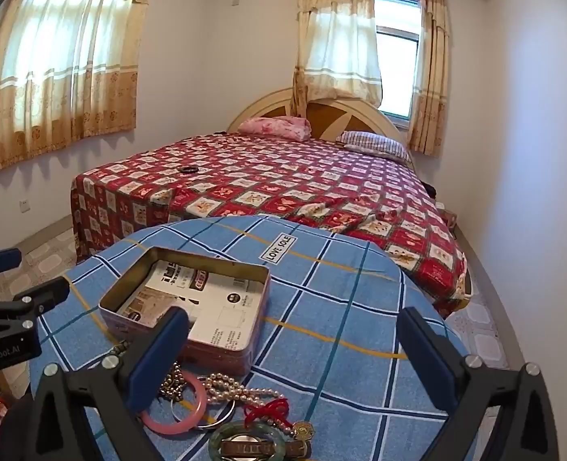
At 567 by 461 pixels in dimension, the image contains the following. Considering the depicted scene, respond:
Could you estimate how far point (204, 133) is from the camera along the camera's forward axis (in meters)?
2.70

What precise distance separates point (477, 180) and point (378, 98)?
121.3 cm

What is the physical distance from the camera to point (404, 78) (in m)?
1.85

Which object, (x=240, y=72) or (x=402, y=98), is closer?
(x=402, y=98)

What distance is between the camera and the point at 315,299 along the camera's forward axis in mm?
353

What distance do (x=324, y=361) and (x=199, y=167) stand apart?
3.128ft

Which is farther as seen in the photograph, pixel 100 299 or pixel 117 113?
pixel 117 113

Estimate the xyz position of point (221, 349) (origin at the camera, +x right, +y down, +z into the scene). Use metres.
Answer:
(-0.060, 0.114, 0.216)

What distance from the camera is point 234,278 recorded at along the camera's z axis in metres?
0.36

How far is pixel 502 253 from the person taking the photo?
119.8 centimetres

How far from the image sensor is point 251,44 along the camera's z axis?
2124 mm

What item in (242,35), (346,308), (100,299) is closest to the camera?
(100,299)

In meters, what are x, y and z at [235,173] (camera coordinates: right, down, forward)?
(-0.183, -0.217, 0.923)

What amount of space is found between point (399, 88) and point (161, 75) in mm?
2328

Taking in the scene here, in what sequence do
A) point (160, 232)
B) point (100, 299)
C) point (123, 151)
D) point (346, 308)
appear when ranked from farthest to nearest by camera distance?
point (123, 151), point (160, 232), point (346, 308), point (100, 299)

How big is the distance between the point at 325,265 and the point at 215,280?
18.8cm

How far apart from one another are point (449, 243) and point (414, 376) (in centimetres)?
56.5

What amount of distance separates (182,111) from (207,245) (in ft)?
8.47

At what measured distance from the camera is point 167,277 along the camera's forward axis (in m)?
0.36

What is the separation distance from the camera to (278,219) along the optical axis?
0.57 metres

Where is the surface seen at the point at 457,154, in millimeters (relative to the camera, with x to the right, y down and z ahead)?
(1628, -734, 1841)

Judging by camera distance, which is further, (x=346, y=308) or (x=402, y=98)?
(x=402, y=98)

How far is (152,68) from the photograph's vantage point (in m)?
1.77
